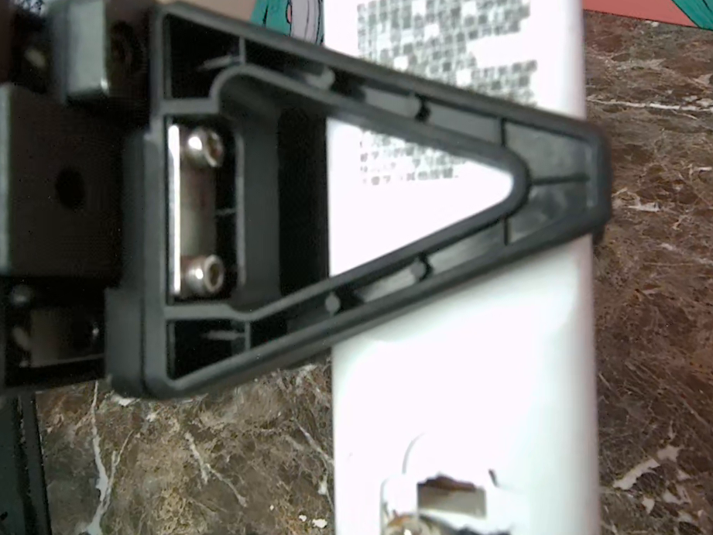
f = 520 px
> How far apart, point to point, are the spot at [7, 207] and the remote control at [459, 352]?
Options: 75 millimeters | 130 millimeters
75 millimeters
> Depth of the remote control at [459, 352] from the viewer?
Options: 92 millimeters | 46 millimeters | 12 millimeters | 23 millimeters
92 millimeters
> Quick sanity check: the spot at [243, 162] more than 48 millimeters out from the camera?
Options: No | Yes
Yes
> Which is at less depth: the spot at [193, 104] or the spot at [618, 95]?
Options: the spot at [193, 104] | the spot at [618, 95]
the spot at [193, 104]
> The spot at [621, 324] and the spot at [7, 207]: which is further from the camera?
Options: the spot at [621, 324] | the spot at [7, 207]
the spot at [621, 324]
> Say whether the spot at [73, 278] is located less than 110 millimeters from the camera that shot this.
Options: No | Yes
Yes
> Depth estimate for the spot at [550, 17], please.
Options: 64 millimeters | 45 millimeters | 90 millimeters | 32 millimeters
90 millimeters
